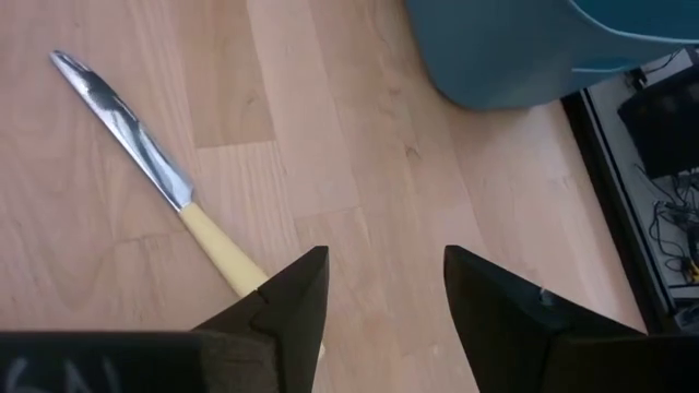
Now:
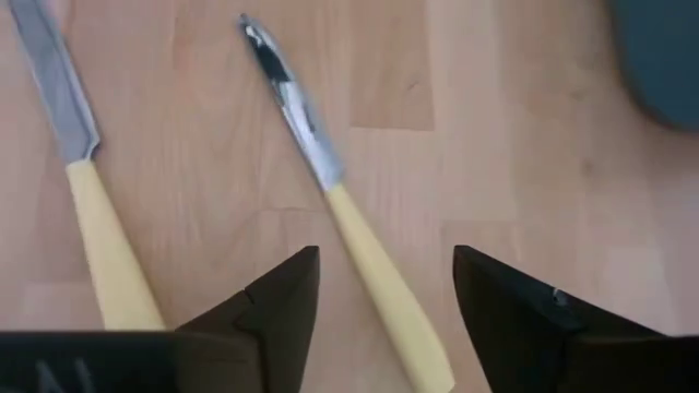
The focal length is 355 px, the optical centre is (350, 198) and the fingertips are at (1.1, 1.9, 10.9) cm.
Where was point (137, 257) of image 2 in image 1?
out of view
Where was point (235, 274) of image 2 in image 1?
[100, 309]
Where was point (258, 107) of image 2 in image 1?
[94, 144]
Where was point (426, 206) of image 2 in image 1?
[279, 207]
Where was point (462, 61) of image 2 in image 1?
[293, 74]
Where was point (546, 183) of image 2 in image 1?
[378, 169]
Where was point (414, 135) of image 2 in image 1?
[258, 146]
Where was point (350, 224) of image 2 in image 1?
[209, 237]
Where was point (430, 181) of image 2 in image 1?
[279, 184]
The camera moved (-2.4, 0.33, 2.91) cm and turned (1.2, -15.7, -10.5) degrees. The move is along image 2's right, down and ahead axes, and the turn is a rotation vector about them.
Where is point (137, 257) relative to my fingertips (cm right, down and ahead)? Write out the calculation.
In image 1: out of view, so can't triangulate
Estimated depth ≈ 15.0 cm
Right of the camera = (x − centre x) × depth / focal length = (137 − 350) × 15.0 / 355 = -9.0 cm
Down from the camera = (y − centre y) × depth / focal length = (257 − 198) × 15.0 / 355 = 2.5 cm
Offset = (right, down, depth) − fingertips = (-9.0, 2.5, 15.0) − (1.1, 1.9, 10.9) = (-10.1, 0.6, 4.1) cm
Would closing now pinch that exact spot? no
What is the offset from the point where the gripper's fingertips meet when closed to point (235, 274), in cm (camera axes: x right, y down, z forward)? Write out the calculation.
In image 1: (100, 309)
Lens distortion: small, but the parallax is too slight for a reliable depth
Estimated depth ≈ 15.6 cm
Right of the camera = (x − centre x) × depth / focal length = (235 − 350) × 15.6 / 355 = -5.1 cm
Down from the camera = (y − centre y) × depth / focal length = (274 − 198) × 15.6 / 355 = 3.3 cm
Offset = (right, down, depth) − fingertips = (-5.1, 3.3, 15.6) − (1.1, 1.9, 10.9) = (-6.2, 1.4, 4.7) cm
Would closing now pinch that exact spot? no
